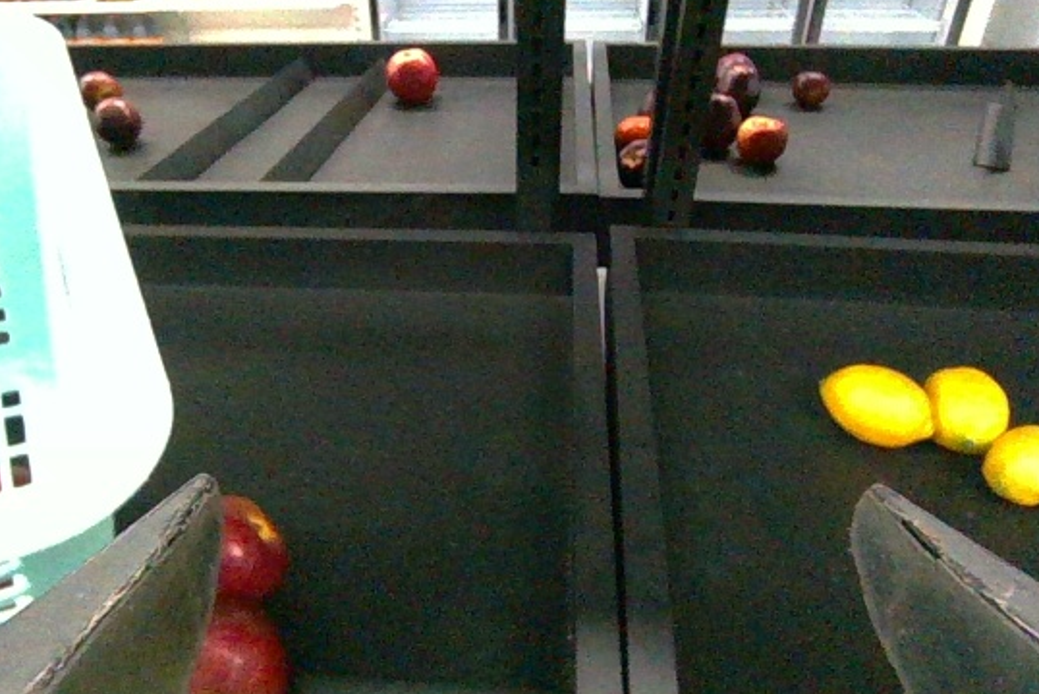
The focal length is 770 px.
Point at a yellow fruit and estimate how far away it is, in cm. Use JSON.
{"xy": [873, 403], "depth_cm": 66.4}
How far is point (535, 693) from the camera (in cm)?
49.0
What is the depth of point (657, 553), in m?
0.506
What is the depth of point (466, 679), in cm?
50.0
